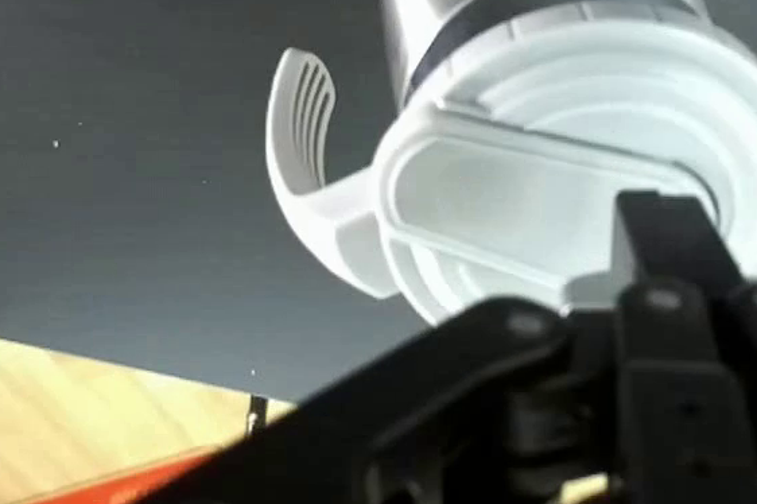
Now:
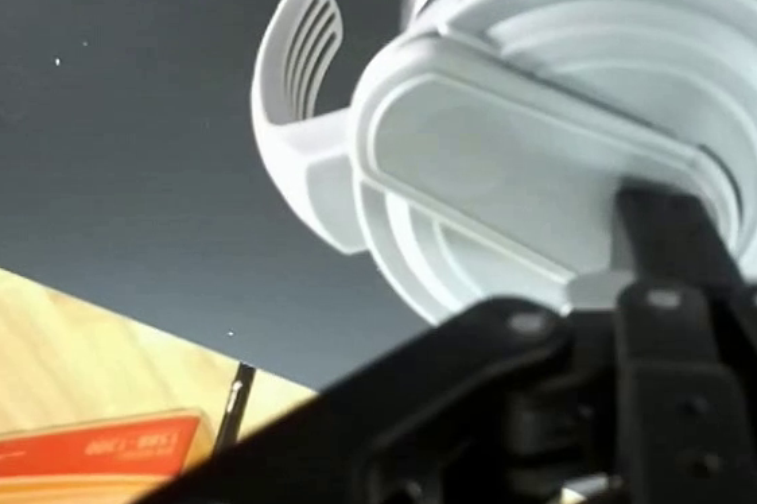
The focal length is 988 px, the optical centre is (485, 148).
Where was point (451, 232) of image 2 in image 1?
[473, 266]
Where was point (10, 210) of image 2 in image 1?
[27, 290]
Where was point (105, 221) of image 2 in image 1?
[120, 286]
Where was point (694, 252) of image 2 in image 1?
on the gripper
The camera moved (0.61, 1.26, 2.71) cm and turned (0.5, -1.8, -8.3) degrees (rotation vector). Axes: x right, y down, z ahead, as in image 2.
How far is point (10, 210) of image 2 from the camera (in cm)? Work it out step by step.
In image 1: (27, 290)
Lens distortion: small
With the camera's turn undone = (27, 290) rotated by (-0.5, 1.8, 8.3) degrees = (48, 232)
Shift in x = 48 - 10 = 38 px
Pixels from centre = 48 - 485 = -437 px
Depth = (focal length × move right - pixels from centre × move ahead) / shift = (988 × 0.61 - (-437) × 2.71) / 38 = (602.68 - (-1184.27)) / 38 = 1786.95 / 38 = 47.0 cm
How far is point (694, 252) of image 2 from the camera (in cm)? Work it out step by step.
In image 1: it moves with the camera, so can't triangulate
Estimated depth ≈ 14.4 cm
